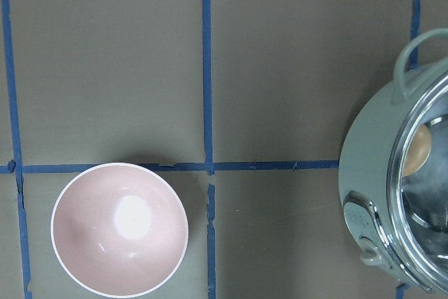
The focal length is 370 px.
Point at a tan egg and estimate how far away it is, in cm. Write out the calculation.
Position in the image: (420, 147)
Opposite edges: (409, 174), (428, 129)
Size in the image = sqrt((428 - 409)^2 + (174 - 129)^2) = 49 px
Physical size: about 5.0 cm
Depth = focal length * physical size / size in the image = 370 * 5.0 / 49 = 37.8 cm
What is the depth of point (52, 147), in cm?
45.5
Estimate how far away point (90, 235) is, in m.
0.451
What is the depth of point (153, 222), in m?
0.455
